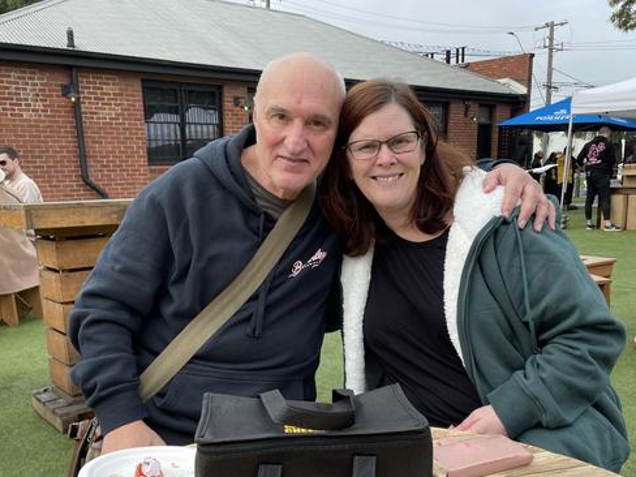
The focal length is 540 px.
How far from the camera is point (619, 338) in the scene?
4.82ft

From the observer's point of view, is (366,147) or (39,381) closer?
(366,147)

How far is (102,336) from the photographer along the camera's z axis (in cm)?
164

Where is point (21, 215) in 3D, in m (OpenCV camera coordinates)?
(-1.50, -0.12, 2.75)

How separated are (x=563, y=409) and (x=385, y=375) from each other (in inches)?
23.6

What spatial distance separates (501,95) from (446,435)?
703 inches

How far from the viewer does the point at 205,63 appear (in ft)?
38.5

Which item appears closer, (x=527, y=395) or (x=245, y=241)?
(x=527, y=395)

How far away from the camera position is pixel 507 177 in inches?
66.6

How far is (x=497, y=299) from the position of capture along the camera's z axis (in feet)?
5.08

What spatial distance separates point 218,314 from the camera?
1700mm

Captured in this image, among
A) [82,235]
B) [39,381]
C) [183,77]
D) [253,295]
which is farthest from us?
[183,77]

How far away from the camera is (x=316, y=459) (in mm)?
911

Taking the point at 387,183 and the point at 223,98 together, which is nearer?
the point at 387,183

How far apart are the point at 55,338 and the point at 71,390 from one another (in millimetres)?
348

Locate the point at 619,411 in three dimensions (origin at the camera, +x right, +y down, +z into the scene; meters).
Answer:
(0.92, 0.52, 1.61)

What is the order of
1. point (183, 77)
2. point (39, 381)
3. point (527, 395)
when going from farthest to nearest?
point (183, 77) > point (39, 381) > point (527, 395)

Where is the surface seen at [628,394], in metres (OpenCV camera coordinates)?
(2.07, 1.03, 3.51)

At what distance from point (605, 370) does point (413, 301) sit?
575mm

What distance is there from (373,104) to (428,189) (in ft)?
1.07

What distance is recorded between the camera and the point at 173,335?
5.68 ft

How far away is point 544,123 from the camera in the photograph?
1482cm

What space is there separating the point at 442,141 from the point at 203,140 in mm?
11383
